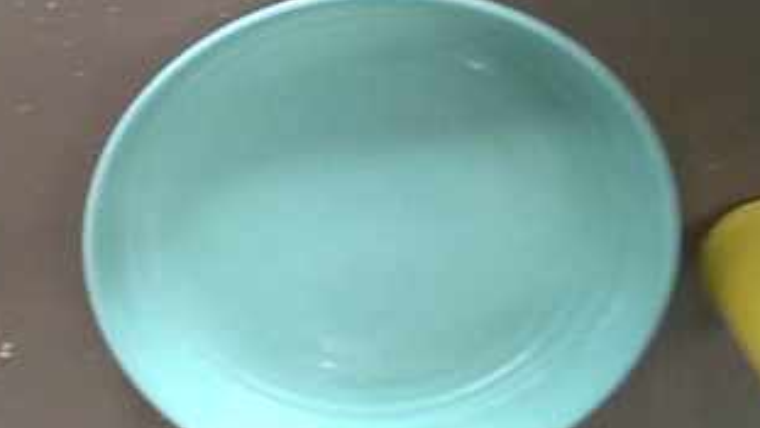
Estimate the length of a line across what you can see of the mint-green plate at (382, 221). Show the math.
True size ≈ 19.7 cm
Edge pixels: (84, 237), (678, 237)
Size in pixels = 678 - 84 = 594 px
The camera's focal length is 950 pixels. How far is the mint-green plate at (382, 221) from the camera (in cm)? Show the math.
Distance = focal length * true size / size in pixels = 950 * 19.7 / 594 = 31.5 cm
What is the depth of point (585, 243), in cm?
33.1
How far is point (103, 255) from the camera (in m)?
0.328
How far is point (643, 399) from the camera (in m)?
0.370
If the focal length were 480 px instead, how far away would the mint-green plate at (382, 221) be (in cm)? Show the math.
Distance = focal length * true size / size in pixels = 480 * 19.7 / 594 = 15.9 cm
